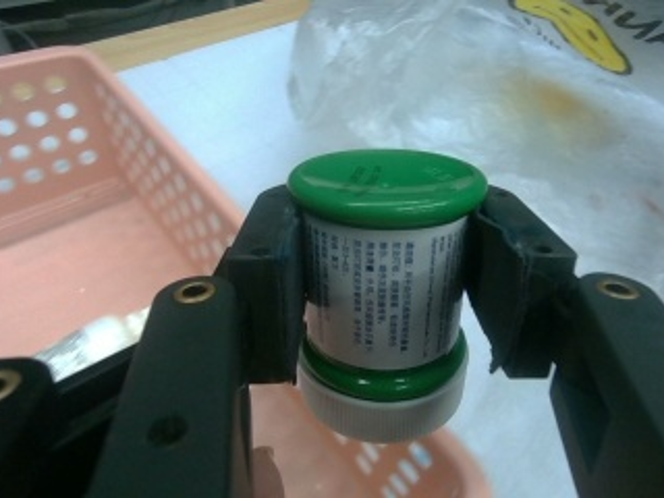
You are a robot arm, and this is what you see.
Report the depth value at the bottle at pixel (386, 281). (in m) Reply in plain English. Roughly 0.082 m from the viewpoint.
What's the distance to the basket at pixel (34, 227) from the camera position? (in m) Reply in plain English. Estimated at 0.271 m.
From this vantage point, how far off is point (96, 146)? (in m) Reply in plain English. I'd estimate 0.280 m.
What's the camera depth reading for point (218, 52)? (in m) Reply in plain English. Its depth is about 0.415 m.
